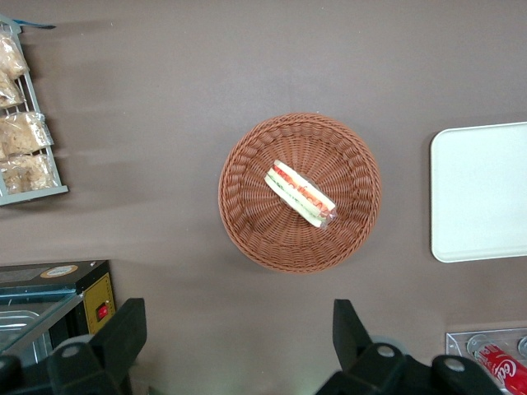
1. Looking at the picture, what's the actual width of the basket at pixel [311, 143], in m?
0.288
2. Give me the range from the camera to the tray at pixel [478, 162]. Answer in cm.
61.4
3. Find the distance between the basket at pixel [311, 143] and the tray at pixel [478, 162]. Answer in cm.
32.8
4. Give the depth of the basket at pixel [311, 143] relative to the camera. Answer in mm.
601
